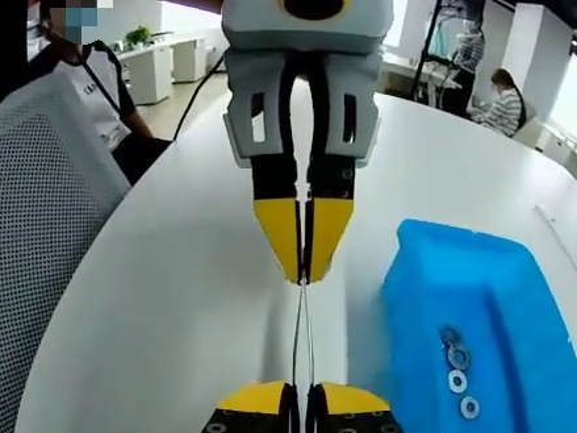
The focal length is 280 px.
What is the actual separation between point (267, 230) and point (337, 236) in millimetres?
35

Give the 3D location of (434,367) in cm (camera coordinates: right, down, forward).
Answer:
(6.2, 6.2, 9.2)

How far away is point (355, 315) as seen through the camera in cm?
16.7

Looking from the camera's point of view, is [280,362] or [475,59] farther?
[475,59]

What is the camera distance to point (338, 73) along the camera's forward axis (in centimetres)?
13.1

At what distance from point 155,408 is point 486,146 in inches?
28.22

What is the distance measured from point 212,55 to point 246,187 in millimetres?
4474

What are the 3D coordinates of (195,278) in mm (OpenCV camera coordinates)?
(-65, 41, 180)

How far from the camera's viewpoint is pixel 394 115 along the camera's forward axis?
53.6 centimetres

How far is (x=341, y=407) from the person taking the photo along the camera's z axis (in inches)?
3.07

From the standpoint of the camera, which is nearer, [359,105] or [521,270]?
[359,105]

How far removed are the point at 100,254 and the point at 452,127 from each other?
70.4 cm

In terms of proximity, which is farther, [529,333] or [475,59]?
[475,59]

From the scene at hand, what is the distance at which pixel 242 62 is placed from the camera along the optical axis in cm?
12.8

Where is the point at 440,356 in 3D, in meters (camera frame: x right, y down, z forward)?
(0.066, 0.058, 0.095)

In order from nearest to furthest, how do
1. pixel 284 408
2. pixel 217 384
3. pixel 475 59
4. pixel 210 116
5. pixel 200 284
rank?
pixel 284 408
pixel 217 384
pixel 200 284
pixel 210 116
pixel 475 59

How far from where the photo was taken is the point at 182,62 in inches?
129.83

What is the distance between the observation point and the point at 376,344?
0.151m

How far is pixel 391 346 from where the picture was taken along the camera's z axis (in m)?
0.149

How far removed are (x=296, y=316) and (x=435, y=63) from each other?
2260 millimetres

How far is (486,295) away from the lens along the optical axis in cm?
17.8

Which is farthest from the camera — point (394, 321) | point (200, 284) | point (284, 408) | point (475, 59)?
point (475, 59)

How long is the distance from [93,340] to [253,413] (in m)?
0.131
